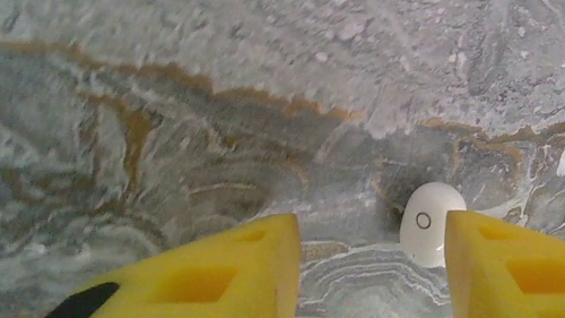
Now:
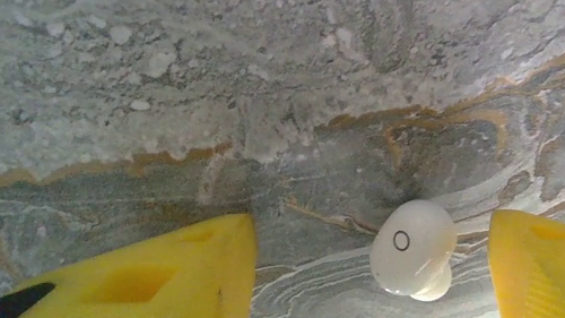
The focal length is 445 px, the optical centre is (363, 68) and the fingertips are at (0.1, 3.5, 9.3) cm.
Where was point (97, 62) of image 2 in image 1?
[313, 11]
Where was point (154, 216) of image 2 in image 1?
[277, 160]
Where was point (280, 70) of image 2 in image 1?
[417, 68]
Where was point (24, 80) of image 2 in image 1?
[258, 4]
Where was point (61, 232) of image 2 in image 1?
[199, 150]
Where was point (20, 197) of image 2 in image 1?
[190, 103]
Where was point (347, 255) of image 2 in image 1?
[390, 247]
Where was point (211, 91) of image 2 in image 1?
[371, 65]
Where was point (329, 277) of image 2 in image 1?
[368, 267]
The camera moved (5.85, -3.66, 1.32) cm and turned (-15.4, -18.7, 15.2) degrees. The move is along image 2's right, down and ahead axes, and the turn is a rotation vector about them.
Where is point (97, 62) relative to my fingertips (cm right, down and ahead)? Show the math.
Same point in image 1: (313, 11)
Lens distortion: small
Without the rotation = (313, 11) rotated by (15.4, 18.7, -15.2) degrees = (429, -123)
Shift in x = 429 - 97 = 332 px
Pixels from centre = 429 - 363 = 66 px
Depth = (focal length * move right - pixels from centre * move ahead) / shift = (445 * 5.85 - 66 * 1.32) / 332 = (2603.25 - 87.12) / 332 = 2516.13 / 332 = 7.6 cm
Right of the camera = (x - centre x) * depth / focal length = (97 - 363) * 7.6 / 445 = -4.5 cm
Down from the camera = (y - centre y) * depth / focal length = (62 - 68) * 7.6 / 445 = -0.1 cm
Offset = (right, down, depth) - fingertips = (-4.5, -0.1, 7.6) - (0.1, 3.5, 9.3) = (-4.6, -3.6, -1.7) cm
Between the fingers? no
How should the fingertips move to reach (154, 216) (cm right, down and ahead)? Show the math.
Same point in image 1: (277, 160)
Lens distortion: small
Without the rotation = (277, 160) rotated by (15.4, 18.7, -15.2) degrees = (434, 39)
Shift in x = 434 - 154 = 280 px
Pixels from centre = 434 - 363 = 71 px
Depth = (focal length * move right - pixels from centre * move ahead) / shift = (445 * 5.85 - 71 * 1.32) / 280 = (2603.25 - 93.72) / 280 = 2509.53 / 280 = 9.0 cm
Right of the camera = (x - centre x) * depth / focal length = (154 - 363) * 9.0 / 445 = -4.2 cm
Down from the camera = (y - centre y) * depth / focal length = (216 - 68) * 9.0 / 445 = 3.0 cm
Offset = (right, down, depth) - fingertips = (-4.2, 3.0, 9.0) - (0.1, 3.5, 9.3) = (-4.3, -0.5, -0.3) cm
Between the fingers? maybe
